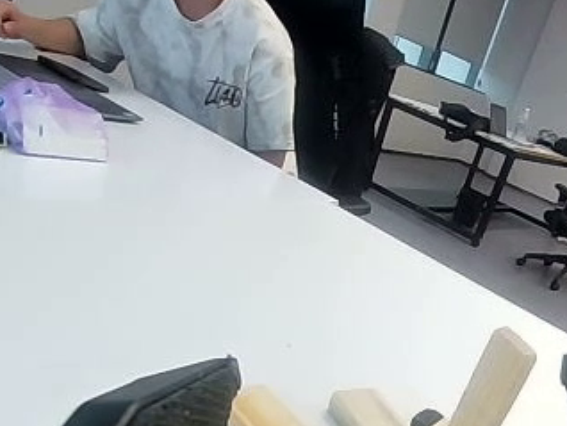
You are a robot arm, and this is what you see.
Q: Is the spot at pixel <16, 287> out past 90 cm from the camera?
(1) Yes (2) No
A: 2
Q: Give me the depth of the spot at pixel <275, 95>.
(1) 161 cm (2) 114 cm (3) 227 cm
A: 2
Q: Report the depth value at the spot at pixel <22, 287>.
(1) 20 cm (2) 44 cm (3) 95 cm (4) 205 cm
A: 2
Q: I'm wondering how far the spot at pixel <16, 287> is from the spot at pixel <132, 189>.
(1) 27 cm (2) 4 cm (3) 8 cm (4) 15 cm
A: 1
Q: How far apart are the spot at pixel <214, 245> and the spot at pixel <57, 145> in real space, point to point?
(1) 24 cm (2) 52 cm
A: 1
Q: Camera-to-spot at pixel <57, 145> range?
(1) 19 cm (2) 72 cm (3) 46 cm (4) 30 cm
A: 2
